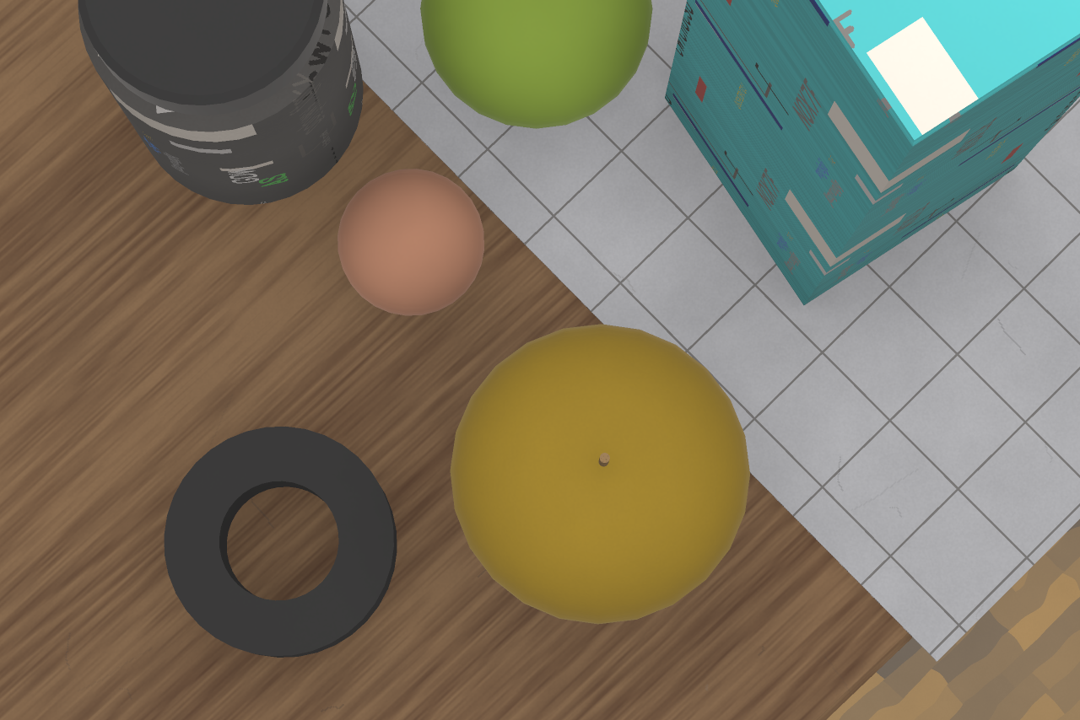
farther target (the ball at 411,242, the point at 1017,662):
The point at 1017,662.
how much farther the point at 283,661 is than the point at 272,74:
0.10 m.
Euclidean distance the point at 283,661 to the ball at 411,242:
0.12 m.
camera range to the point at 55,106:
0.78 m.
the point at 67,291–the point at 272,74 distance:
0.14 m.
